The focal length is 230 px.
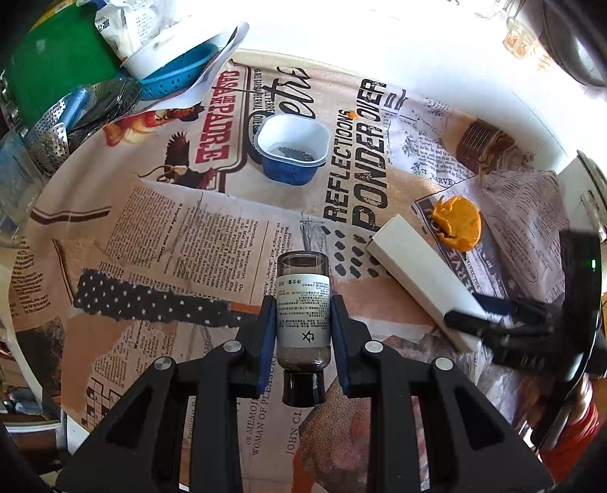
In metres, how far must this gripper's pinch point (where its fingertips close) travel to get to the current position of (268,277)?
0.06

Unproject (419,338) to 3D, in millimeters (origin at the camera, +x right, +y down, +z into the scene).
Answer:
(105, 86, 183)

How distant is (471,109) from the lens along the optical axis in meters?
0.29

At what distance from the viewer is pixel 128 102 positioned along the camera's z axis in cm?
18.0

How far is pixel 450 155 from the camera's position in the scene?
30.2cm

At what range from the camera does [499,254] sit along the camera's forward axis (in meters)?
0.25

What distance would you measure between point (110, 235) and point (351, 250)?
0.24 m

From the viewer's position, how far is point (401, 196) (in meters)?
0.25

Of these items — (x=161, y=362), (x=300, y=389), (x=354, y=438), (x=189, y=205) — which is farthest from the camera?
(x=189, y=205)

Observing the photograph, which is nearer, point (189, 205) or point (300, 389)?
point (300, 389)

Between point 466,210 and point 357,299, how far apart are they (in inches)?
6.27

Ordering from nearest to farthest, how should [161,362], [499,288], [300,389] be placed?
[161,362] < [300,389] < [499,288]

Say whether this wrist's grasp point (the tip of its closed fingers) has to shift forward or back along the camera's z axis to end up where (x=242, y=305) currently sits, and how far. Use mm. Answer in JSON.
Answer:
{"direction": "forward", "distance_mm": 41}

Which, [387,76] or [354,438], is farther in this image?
[387,76]

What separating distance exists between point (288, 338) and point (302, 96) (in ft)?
1.14

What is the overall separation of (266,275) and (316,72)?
0.34 meters

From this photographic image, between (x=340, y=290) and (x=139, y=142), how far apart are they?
0.30 m

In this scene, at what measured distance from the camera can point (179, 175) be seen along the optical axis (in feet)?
0.70

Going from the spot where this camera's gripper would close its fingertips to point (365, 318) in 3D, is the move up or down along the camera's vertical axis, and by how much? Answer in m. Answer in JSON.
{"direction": "down", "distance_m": 0.027}

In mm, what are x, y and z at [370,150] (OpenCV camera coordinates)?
(86, -123, 278)

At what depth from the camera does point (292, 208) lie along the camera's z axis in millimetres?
218

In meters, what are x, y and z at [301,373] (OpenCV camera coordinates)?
(-0.001, 0.060, 0.098)

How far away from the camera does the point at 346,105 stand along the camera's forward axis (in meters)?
0.32

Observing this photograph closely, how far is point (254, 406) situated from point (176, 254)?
0.14 metres

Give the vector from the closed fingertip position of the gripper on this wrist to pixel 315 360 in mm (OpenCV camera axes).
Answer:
(5, 18, -33)

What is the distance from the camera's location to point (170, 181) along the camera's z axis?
0.21 metres

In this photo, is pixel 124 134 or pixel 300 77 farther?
pixel 300 77
